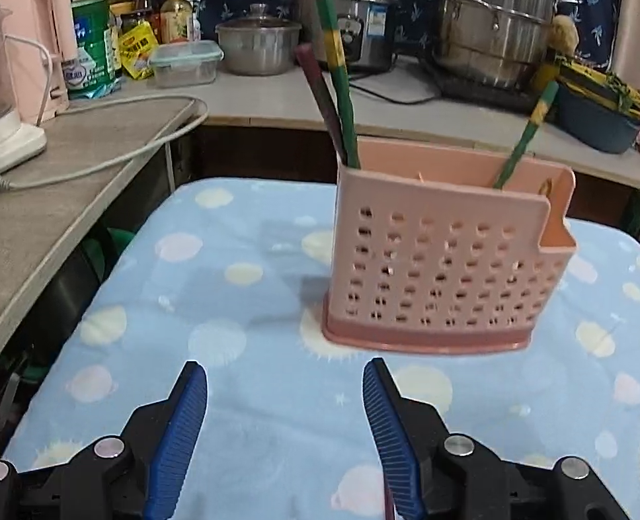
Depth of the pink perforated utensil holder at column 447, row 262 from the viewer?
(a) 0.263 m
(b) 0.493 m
a
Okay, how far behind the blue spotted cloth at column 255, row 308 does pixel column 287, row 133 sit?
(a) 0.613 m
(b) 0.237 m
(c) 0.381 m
c
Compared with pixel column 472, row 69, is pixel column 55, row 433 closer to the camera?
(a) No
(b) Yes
b
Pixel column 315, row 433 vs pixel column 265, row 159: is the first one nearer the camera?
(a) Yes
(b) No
a
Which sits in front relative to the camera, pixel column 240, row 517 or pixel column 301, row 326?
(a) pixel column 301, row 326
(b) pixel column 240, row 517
b
